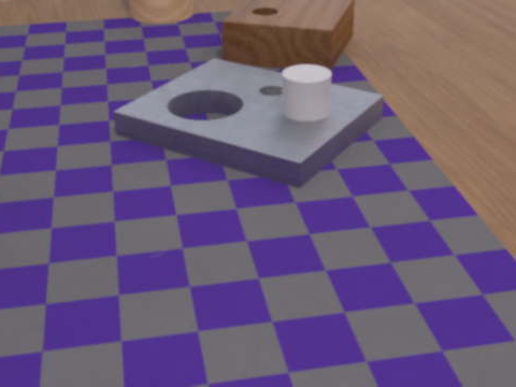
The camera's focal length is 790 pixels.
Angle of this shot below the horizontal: 30°
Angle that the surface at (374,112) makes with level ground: 90°
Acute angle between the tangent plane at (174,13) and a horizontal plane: 90°
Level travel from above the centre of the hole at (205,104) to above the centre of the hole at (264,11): 0.112 m
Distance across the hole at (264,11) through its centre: 0.016 m
